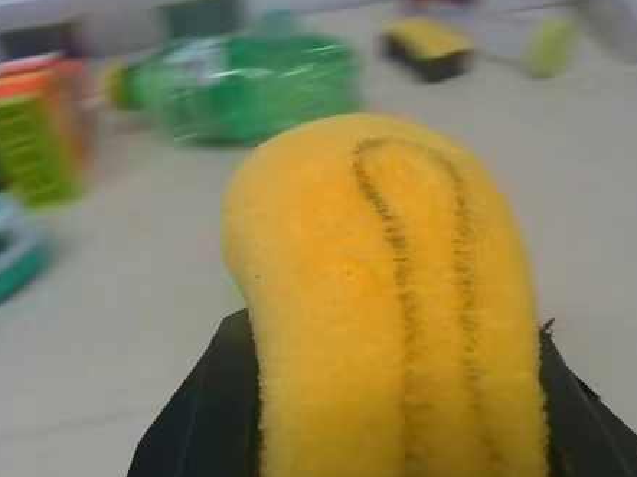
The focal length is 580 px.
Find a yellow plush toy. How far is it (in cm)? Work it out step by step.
Position in the image: (375, 248)
Opposite edges: (259, 374), (537, 356)
Span in pixels = √((537 − 259)² + (374 − 356)²) = 279 px
True span ≈ 3.3 cm
Distance from the camera = focal length × true span ÷ span in pixels = 580 × 3.3 ÷ 279 = 6.9 cm
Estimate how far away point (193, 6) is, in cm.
42.7
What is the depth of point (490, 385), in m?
0.063
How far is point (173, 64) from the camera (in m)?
0.342
